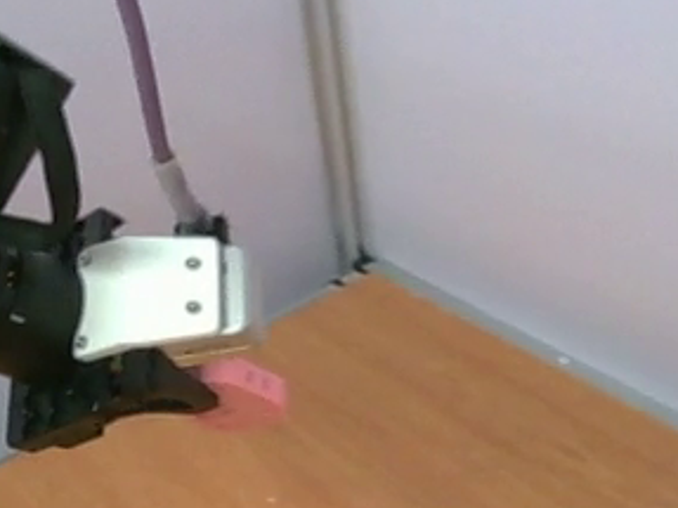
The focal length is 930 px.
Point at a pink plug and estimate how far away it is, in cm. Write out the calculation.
Position in the image: (253, 395)
Endpoints: (218, 394), (287, 394)
Size in pixels = 287 − 218 = 69 px
Real size ≈ 3.8 cm
Depth = focal length × real size ÷ size in pixels = 930 × 3.8 ÷ 69 = 51.2 cm
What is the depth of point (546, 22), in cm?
61.9
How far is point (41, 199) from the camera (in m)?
0.74
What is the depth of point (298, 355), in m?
0.79
